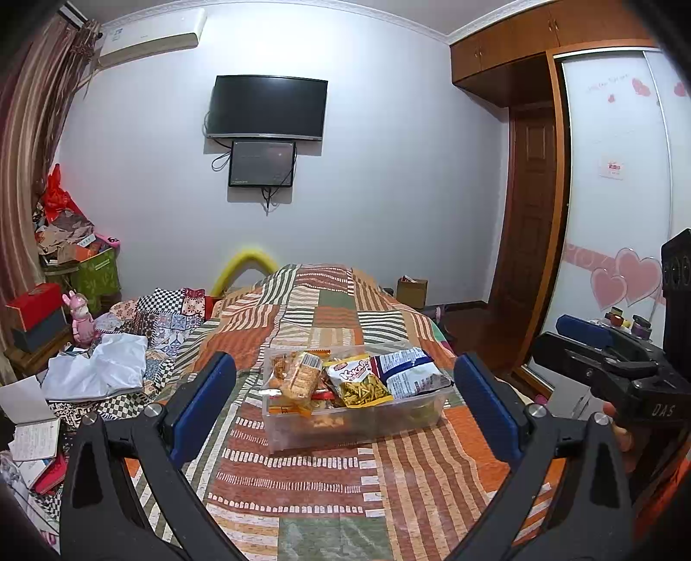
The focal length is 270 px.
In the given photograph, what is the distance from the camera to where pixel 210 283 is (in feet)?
5.264

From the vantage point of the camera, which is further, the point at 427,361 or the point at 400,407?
the point at 427,361

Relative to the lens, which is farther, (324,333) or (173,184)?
(173,184)

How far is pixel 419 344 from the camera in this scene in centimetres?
63.3

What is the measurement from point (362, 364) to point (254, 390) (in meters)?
0.202

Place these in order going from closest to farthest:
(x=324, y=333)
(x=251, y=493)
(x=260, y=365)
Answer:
1. (x=251, y=493)
2. (x=260, y=365)
3. (x=324, y=333)

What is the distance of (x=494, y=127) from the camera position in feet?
6.243

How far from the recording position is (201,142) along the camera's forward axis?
1.316 meters

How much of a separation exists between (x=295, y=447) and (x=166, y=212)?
1659 millimetres

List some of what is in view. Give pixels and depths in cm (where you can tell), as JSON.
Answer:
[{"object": "toy", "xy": [81, 319]}, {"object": "bag", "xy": [410, 371], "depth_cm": 33.6}, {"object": "bin", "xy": [277, 427], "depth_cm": 27.2}, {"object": "bed", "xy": [328, 483], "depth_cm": 23.8}, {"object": "TV", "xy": [268, 108], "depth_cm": 131.8}]

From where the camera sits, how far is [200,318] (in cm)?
96.3

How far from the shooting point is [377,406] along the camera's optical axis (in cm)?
30.0

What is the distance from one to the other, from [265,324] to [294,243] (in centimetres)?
113.7

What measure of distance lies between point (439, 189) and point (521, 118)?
1181 mm

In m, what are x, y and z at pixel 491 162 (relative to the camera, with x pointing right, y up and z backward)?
(1.318, 1.063, -1.993)

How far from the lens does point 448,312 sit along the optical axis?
2278 millimetres

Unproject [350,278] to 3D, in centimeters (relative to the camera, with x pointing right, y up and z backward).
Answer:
(1.4, 0.0, -93.5)

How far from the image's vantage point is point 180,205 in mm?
1394
